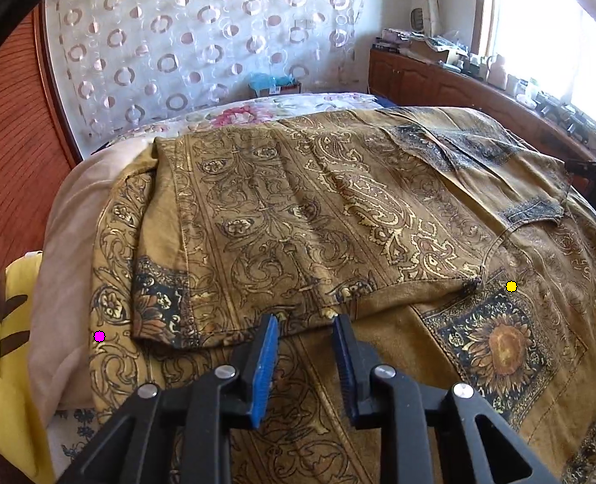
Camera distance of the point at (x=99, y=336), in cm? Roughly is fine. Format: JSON {"estimate_cm": 9}
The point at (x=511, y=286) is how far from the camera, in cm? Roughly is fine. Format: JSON {"estimate_cm": 13}
